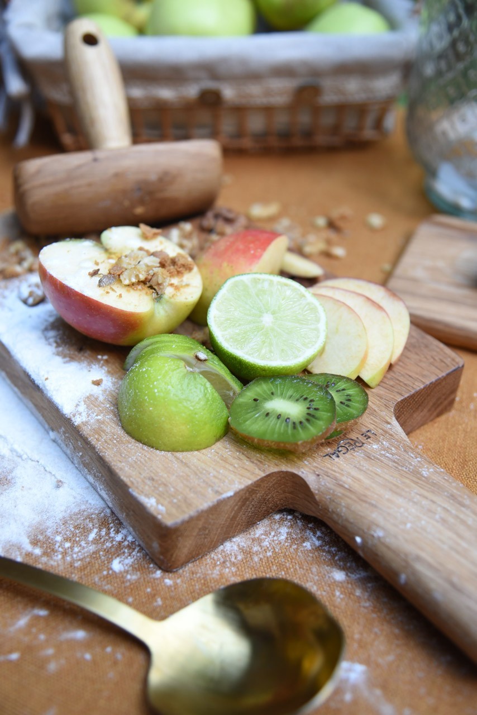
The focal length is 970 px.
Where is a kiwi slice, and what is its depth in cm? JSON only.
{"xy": [283, 413], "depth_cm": 40.5}
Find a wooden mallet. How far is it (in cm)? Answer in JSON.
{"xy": [110, 157], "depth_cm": 52.5}
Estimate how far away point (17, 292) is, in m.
0.50
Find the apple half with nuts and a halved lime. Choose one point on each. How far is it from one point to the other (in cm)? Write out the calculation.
Apple half with nuts: pixel (120, 283), depth ≈ 44.9 cm
Halved lime: pixel (266, 324), depth ≈ 43.6 cm
Offset across the image ≈ 7.0 cm
Depth offset = 44.9 − 43.6 = 1.3 cm
Straight-line distance = √(offset across the image² + depth offset²) = √(7.0² + 1.3²) = 7.1 cm
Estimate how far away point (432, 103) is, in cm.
60.2
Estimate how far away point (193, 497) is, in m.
0.39
